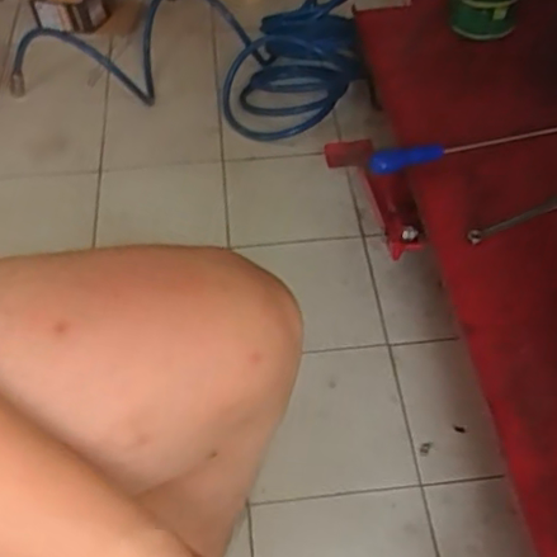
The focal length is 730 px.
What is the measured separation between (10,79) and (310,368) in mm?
780

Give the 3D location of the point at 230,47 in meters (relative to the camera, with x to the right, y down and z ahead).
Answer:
(-0.092, -0.444, 1.413)

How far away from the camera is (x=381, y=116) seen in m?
1.205

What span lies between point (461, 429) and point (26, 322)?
630 mm

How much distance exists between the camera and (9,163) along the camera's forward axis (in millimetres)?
1216

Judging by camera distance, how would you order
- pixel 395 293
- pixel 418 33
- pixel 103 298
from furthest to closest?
pixel 418 33 → pixel 395 293 → pixel 103 298

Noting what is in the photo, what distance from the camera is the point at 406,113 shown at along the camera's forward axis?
107.5 cm

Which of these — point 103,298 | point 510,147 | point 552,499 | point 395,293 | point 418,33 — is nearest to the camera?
point 103,298

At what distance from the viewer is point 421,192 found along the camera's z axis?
882mm

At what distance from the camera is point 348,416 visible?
0.871 meters

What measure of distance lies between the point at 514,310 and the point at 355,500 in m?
0.273

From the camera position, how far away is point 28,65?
131.0 cm

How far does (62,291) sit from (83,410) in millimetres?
57

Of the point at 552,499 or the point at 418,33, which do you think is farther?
the point at 418,33

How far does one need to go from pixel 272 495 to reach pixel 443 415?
226 mm

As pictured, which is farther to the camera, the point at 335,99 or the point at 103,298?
the point at 335,99

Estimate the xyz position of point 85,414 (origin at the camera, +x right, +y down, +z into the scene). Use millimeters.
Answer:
(-88, 62, 334)

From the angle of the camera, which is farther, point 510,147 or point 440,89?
point 440,89

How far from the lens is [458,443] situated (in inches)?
33.10

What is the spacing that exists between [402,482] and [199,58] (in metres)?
0.837

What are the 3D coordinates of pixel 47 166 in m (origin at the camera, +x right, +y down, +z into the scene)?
(-0.372, -0.180, 1.189)

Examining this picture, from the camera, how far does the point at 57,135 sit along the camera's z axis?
122.0cm

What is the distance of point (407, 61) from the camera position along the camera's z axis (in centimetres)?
107.5
